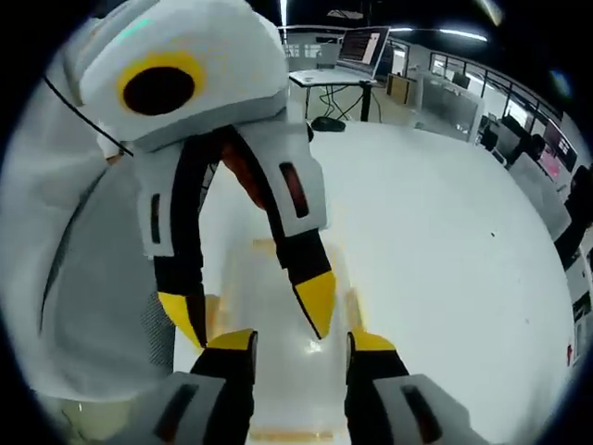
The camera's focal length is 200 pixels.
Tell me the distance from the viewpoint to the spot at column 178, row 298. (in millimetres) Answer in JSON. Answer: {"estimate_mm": 94}
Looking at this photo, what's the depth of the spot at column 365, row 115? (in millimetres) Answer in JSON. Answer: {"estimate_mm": 729}
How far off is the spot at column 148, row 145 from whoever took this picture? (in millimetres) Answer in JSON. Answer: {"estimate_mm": 66}
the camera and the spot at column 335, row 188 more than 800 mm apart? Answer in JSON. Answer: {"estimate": false}
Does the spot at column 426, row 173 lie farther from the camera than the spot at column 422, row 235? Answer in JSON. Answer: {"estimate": true}
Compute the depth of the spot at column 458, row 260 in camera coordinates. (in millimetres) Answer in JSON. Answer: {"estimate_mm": 235}
